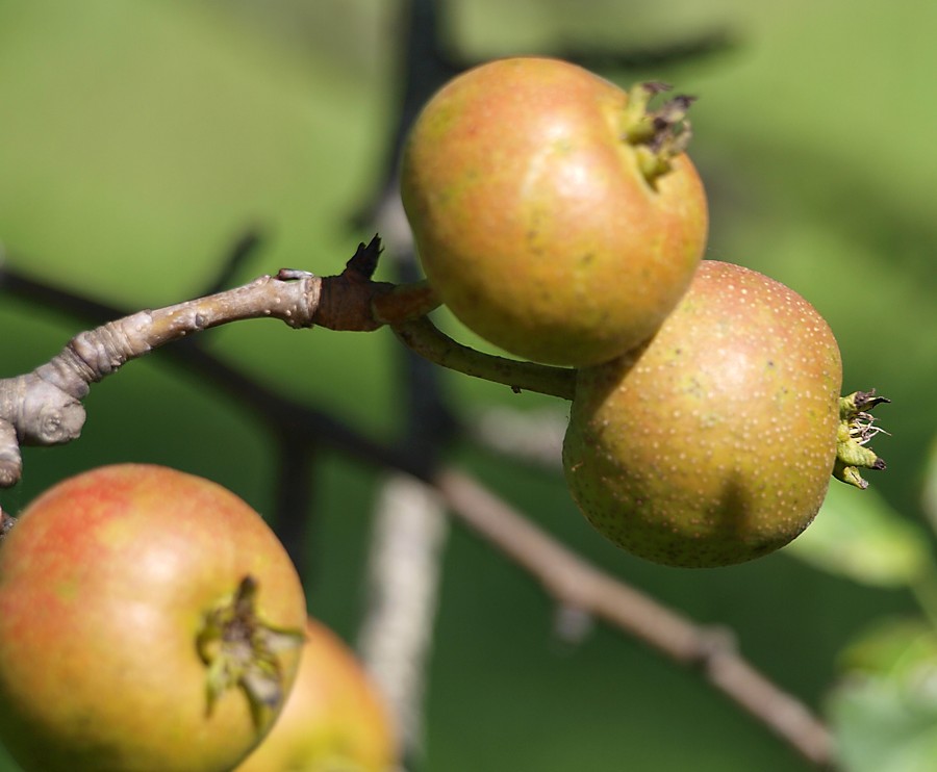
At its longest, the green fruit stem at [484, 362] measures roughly 1.2 centimeters.
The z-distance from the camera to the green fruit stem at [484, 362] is 12.4 centimeters.
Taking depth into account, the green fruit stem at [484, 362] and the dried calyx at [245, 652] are 2.4 centimeters apart.
